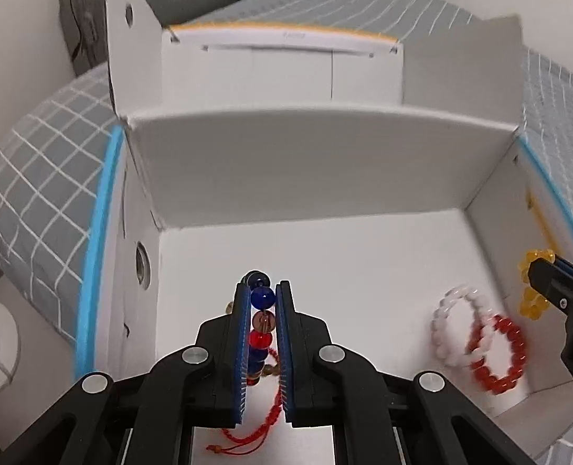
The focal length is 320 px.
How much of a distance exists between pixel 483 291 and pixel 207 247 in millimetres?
265

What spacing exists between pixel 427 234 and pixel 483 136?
113 mm

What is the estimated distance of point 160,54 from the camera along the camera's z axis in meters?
0.334

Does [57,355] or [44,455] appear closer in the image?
[44,455]

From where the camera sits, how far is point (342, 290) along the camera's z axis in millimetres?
260

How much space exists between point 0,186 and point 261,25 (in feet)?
1.287

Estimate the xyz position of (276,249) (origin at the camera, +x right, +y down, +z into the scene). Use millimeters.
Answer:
(-8, 14, 273)

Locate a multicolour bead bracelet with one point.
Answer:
(262, 317)

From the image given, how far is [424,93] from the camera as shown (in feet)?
1.242

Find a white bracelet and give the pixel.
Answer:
(455, 325)

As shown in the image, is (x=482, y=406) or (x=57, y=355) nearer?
(x=482, y=406)

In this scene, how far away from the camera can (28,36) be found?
19.17 inches

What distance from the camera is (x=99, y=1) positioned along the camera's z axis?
1.468 ft

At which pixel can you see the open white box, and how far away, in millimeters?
(316, 152), 226 millimeters

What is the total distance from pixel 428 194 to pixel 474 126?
86 mm

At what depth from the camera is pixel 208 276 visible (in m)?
0.251

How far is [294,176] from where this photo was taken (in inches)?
9.58

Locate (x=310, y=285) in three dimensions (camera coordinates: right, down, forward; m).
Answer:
(0.019, 0.043, 0.258)

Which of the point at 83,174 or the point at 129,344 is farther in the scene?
the point at 83,174

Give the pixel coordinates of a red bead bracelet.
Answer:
[500, 359]

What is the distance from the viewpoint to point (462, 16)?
0.798m
